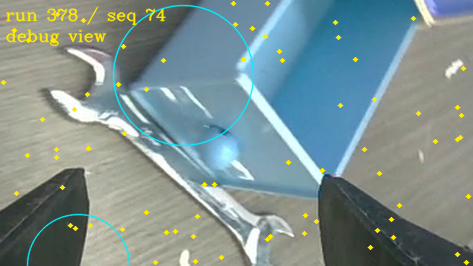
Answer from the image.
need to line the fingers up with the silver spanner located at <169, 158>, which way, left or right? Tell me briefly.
Left, that's it.
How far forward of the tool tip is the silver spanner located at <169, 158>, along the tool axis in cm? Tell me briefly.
7.3 cm ahead.
